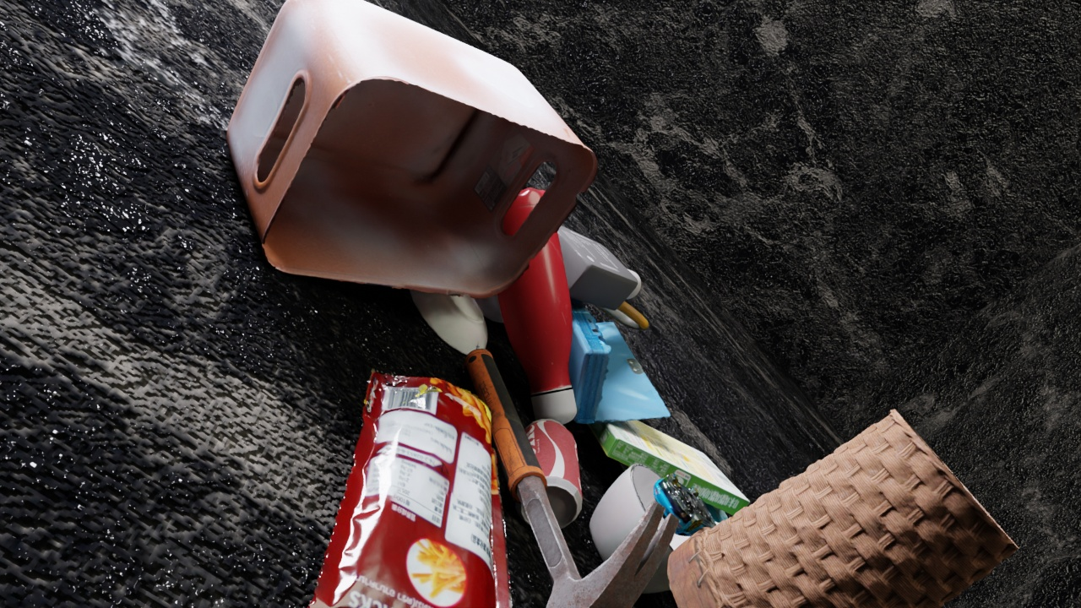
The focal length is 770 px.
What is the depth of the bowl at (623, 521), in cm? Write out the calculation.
Edges: (635, 464), (647, 594)
Physical size parallel to the image plane ~ 12.0 cm
Size in the image = sqrt((647 - 635)**2 + (594 - 464)**2) = 131 px
Depth = focal length * physical size / size in the image = 770 * 12.0 / 131 = 70.5 cm
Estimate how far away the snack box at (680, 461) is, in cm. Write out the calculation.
Edges: (594, 423), (749, 502)
Physical size parallel to the image plane ~ 19.1 cm
Size in the image = sqrt((749 - 594)**2 + (502 - 423)**2) = 174 px
Depth = focal length * physical size / size in the image = 770 * 19.1 / 174 = 84.5 cm
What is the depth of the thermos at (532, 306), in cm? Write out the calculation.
Edges: (522, 190), (563, 423)
Physical size parallel to the image plane ~ 24.2 cm
Size in the image = sqrt((563 - 522)**2 + (423 - 190)**2) = 237 px
Depth = focal length * physical size / size in the image = 770 * 24.2 / 237 = 78.6 cm
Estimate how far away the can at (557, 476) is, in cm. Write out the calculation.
Edges: (537, 420), (573, 522)
Physical size parallel to the image plane ~ 9.1 cm
Size in the image = sqrt((573 - 537)**2 + (522 - 420)**2) = 108 px
Depth = focal length * physical size / size in the image = 770 * 9.1 / 108 = 64.9 cm
